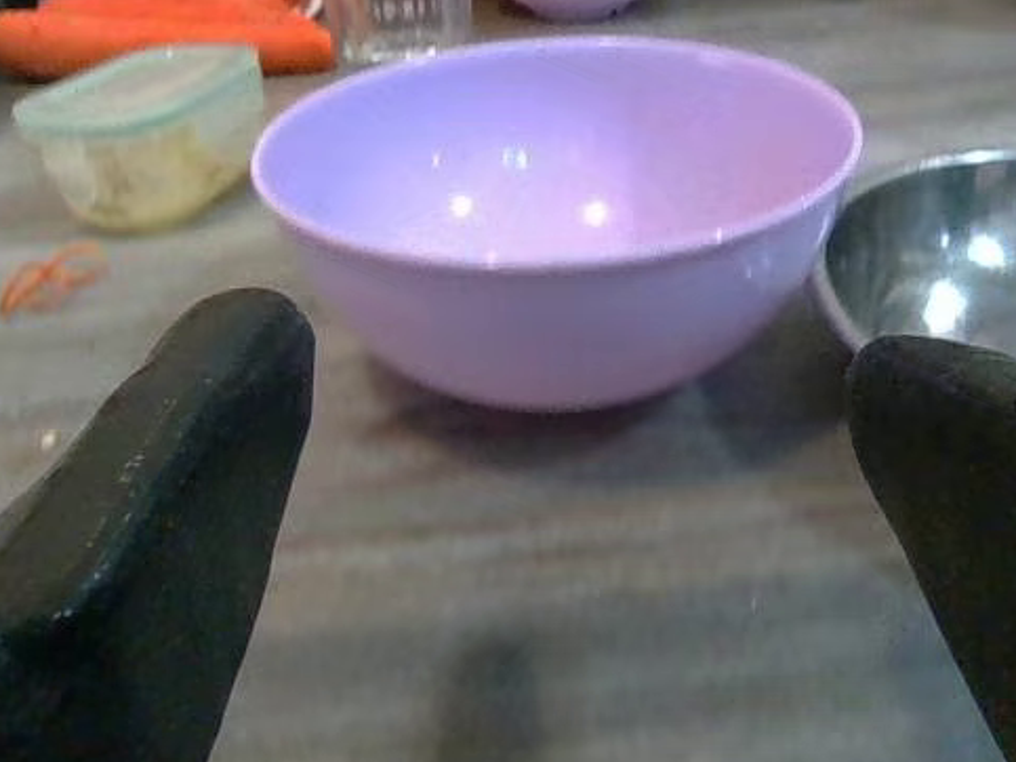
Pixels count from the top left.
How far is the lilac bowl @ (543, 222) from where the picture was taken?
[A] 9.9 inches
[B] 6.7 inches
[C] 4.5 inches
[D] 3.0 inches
[A] 9.9 inches
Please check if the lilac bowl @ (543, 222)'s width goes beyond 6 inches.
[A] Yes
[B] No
[B] No
